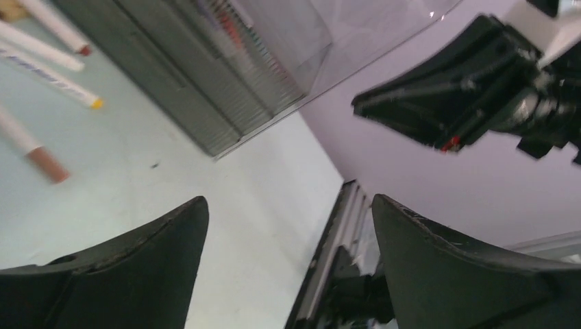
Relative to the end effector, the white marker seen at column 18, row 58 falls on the left.
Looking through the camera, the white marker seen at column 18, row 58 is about 0.25 metres away.
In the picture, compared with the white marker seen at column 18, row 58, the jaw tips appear lower.
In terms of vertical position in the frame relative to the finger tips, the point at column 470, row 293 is further down.
